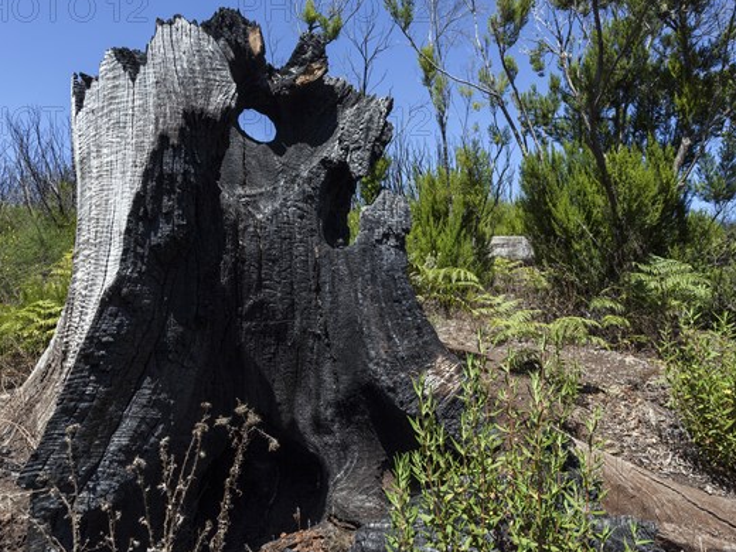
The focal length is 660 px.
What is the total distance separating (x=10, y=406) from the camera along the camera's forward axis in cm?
352

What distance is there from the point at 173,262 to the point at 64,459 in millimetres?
846

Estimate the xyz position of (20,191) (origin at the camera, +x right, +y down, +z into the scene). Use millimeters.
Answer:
(-12757, -3093, 24481)

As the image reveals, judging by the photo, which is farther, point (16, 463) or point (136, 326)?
point (16, 463)

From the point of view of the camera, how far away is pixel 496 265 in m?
9.37

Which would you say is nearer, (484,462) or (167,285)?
(484,462)

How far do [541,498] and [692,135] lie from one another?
32.4 ft

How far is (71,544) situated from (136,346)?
0.79 meters

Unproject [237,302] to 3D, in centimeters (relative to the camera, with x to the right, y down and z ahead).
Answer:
(-59, 12, 297)

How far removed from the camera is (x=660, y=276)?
6293mm

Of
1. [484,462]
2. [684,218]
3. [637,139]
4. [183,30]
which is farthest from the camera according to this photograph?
[637,139]

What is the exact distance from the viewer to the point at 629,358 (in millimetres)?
5584

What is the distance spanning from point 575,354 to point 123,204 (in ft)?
13.4

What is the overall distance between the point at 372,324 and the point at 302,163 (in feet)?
3.05

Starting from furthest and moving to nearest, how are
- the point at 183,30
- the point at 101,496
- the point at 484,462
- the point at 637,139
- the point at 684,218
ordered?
the point at 637,139
the point at 684,218
the point at 183,30
the point at 101,496
the point at 484,462

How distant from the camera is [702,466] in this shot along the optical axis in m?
3.81

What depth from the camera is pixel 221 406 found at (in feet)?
9.82

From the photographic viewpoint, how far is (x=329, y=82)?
3.45 metres

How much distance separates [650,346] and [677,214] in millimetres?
2527

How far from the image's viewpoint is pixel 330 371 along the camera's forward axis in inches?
117

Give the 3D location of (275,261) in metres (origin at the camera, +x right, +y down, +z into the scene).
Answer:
(-0.42, -0.07, 3.03)

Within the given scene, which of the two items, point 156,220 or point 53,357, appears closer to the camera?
point 156,220

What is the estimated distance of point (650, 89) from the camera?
12.1 metres
